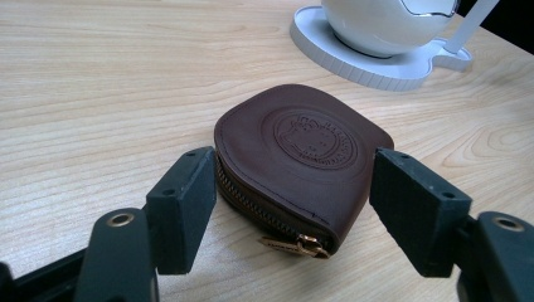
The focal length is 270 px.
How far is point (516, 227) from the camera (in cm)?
6.1
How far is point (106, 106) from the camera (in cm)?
17.3
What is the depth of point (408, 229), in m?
0.081
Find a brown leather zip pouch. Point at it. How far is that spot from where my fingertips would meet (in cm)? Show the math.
Where the fingertips would meet: pixel (290, 169), depth ~ 11.4 cm
Brown leather zip pouch: pixel (297, 142), depth ~ 14.7 cm
Ahead = object depth - fingertip depth = 14.7 - 11.4 = 3.3 cm
Right of the fingertips ~ 0.7 cm
Down from the fingertips ~ -1.2 cm
Straight-line distance = sqrt(ahead**2 + right**2 + down**2) = sqrt(3.3**2 + 0.7**2 + (-1.2)**2) = 3.6 cm
